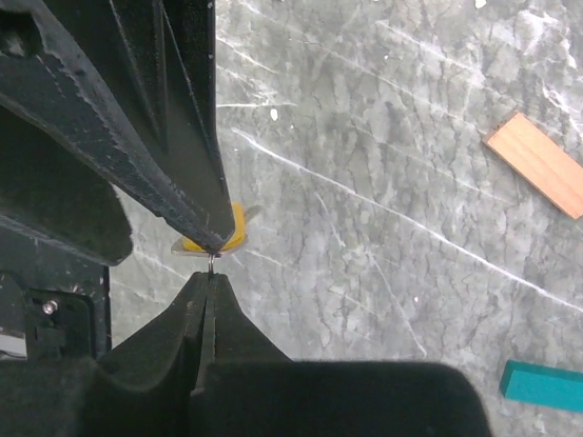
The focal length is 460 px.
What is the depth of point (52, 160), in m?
0.111
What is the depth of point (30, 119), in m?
0.074
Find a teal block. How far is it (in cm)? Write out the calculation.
Position in the image: (577, 392)
Edge pixels: (563, 408), (570, 371)
Span in the image = √((570 − 563)² + (408 − 371)²) = 38 px
Physical span ≈ 2.7 cm
Depth = focal length × physical span / span in the image = 460 × 2.7 / 38 = 32.7 cm
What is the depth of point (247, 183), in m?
0.347
